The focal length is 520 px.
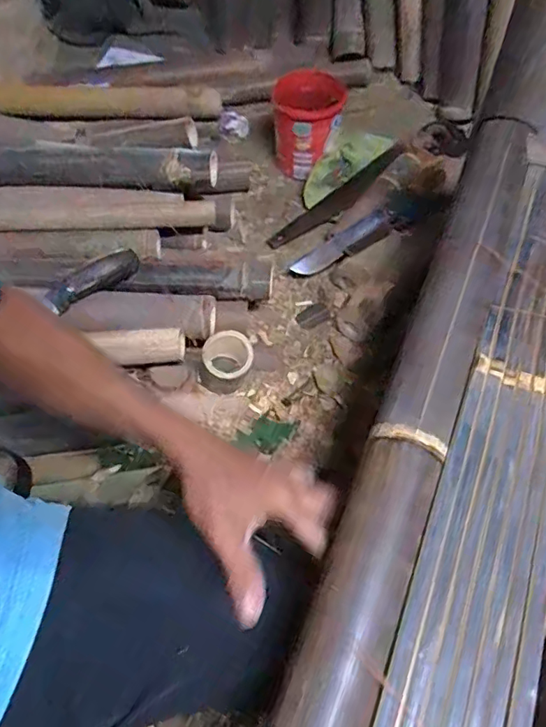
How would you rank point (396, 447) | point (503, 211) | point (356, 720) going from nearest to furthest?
point (356, 720)
point (396, 447)
point (503, 211)

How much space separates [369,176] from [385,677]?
873 mm

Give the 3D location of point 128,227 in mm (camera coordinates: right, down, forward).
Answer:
(-243, -230, 870)

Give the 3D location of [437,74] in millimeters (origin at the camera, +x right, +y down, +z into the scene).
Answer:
(359, -631, 1129)

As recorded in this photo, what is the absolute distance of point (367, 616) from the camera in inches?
14.57

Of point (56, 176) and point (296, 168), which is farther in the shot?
point (296, 168)

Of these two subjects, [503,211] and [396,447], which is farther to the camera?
[503,211]

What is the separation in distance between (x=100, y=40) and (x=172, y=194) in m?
0.620

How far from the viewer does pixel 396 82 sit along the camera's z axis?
3.790ft

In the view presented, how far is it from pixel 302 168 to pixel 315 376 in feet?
1.495

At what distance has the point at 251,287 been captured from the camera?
0.814 m

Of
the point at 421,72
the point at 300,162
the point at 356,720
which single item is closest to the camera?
the point at 356,720

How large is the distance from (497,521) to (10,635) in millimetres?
395

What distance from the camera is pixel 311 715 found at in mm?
339

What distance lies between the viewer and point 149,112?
1.061m

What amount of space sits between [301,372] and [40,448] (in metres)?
0.414

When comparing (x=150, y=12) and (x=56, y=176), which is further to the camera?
(x=150, y=12)

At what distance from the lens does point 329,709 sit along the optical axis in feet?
1.117

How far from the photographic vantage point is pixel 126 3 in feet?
4.092

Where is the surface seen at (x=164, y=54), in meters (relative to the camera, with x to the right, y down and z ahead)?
(-0.266, -0.757, 1.267)

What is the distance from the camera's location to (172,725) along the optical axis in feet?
2.021

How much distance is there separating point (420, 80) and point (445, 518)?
1129 mm

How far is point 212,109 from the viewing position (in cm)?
101.2
